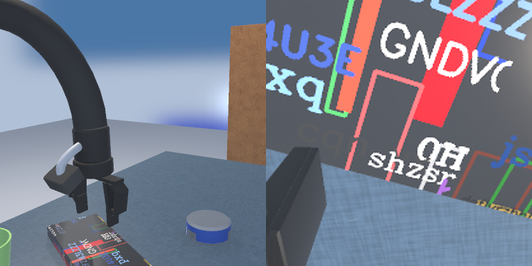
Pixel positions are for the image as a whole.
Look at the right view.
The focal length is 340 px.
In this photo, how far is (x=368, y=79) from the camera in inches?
5.37

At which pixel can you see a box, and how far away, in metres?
(386,32), 0.127 metres

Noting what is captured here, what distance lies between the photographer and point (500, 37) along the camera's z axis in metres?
0.125

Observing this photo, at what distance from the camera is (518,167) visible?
6.07 inches

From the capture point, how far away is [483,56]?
12.9 centimetres

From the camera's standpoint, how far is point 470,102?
13.9cm
